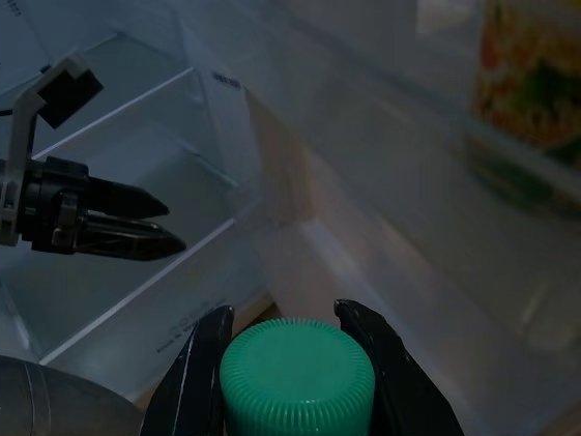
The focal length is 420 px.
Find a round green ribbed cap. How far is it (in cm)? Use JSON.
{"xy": [296, 378], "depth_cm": 7.0}
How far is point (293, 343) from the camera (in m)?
0.078
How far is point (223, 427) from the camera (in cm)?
7.3
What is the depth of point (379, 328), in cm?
8.8
